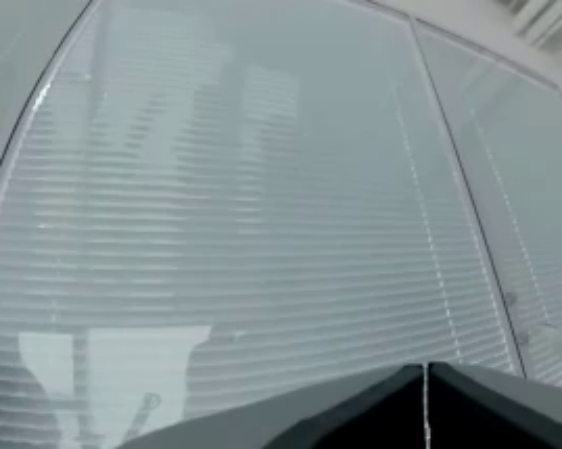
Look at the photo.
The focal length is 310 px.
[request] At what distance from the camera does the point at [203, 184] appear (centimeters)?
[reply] 66.8 centimeters.
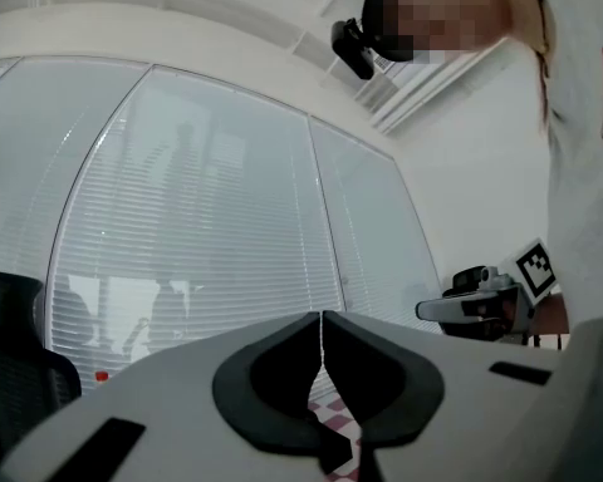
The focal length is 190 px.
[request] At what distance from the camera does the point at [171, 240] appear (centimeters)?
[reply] 59.0 centimeters.
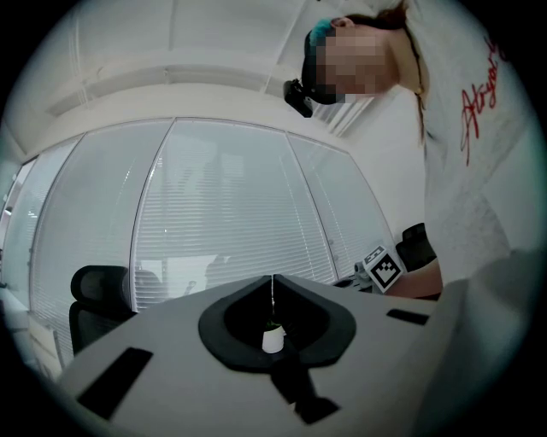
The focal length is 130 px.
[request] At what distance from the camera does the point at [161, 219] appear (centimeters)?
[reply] 52.4 centimeters.
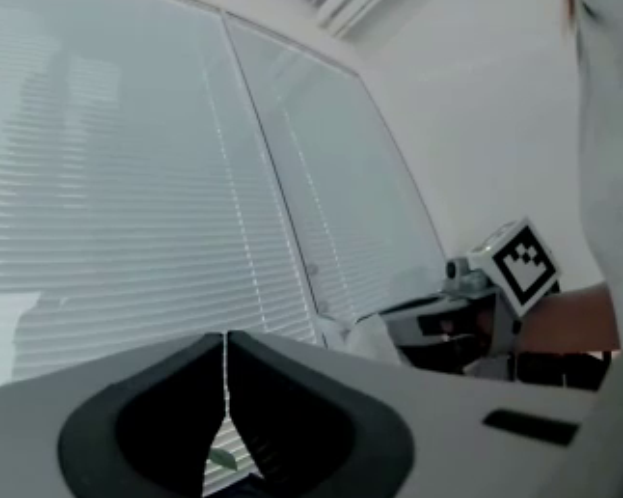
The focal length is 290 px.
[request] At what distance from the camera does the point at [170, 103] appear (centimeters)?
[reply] 69.4 centimeters.
